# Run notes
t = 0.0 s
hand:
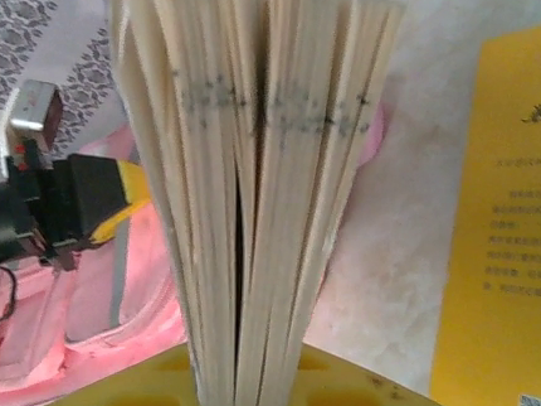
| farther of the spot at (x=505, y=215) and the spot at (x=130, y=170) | spot at (x=130, y=170) |
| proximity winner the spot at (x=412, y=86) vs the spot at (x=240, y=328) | spot at (x=240, y=328) |
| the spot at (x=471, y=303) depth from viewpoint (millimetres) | 235 |
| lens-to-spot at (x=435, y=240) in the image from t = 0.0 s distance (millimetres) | 279 |
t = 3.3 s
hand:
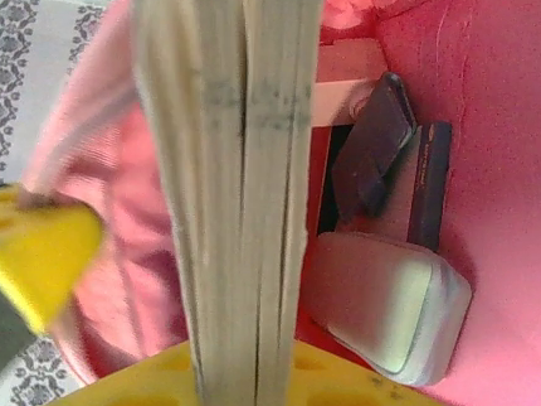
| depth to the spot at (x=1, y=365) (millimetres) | 148 |
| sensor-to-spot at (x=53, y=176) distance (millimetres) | 148 |
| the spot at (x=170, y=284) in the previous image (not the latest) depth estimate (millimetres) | 326 |
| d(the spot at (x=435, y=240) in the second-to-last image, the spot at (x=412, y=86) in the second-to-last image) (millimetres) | 108 |
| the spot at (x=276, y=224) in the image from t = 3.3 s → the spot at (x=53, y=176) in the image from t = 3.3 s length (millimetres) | 115 |
